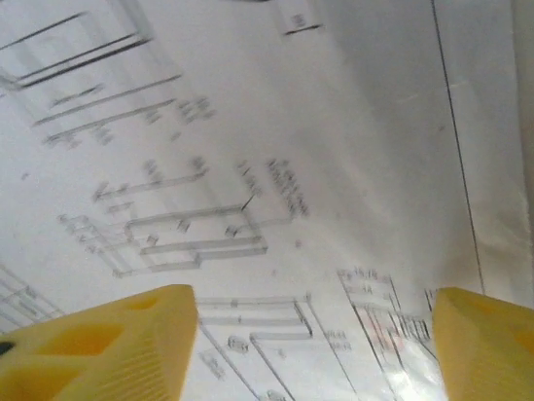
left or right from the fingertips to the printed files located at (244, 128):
left
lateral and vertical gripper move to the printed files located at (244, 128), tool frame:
left: 1.7 centimeters, up: 4.0 centimeters
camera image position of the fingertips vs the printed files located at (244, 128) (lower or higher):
lower
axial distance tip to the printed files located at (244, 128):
1.4 centimeters
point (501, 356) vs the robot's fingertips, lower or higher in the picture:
lower
